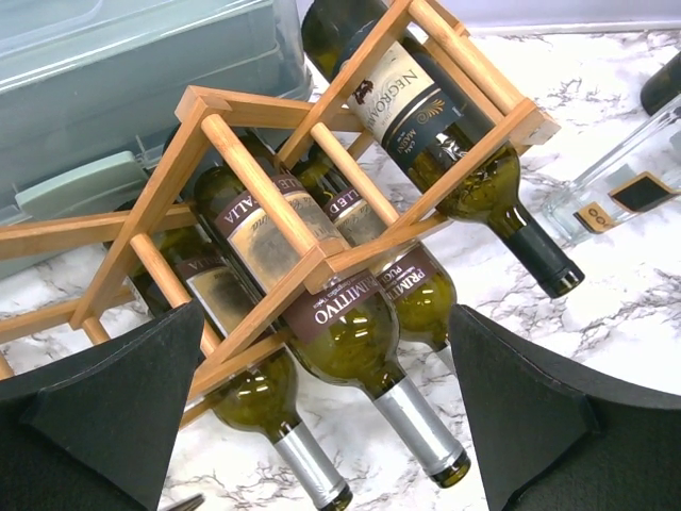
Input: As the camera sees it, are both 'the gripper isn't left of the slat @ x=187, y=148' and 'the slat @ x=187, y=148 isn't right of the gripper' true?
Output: yes
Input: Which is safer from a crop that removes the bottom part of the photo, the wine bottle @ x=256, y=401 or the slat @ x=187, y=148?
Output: the slat
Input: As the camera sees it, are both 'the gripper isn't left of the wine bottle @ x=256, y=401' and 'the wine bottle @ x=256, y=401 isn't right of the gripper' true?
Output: yes
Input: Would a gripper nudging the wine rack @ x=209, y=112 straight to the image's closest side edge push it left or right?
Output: left
